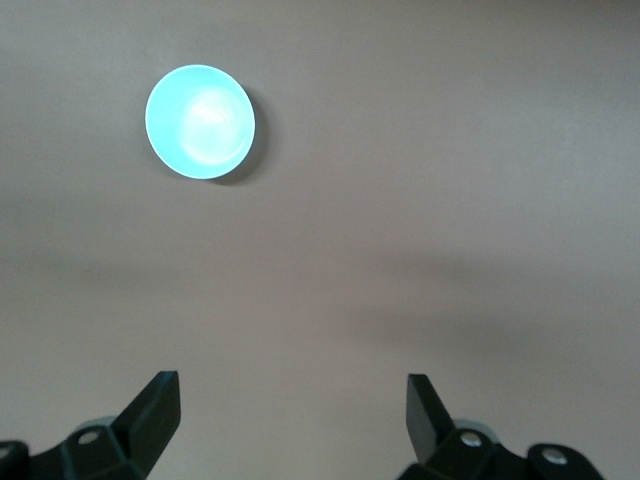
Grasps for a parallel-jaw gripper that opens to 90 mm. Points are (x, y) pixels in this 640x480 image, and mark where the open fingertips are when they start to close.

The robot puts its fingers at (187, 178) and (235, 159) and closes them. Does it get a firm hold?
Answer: No

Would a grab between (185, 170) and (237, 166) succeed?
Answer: No

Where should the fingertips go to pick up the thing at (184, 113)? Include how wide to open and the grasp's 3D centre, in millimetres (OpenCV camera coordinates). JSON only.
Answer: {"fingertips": [[208, 118], [220, 63]], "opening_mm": 62, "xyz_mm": [-124, -172, 442]}

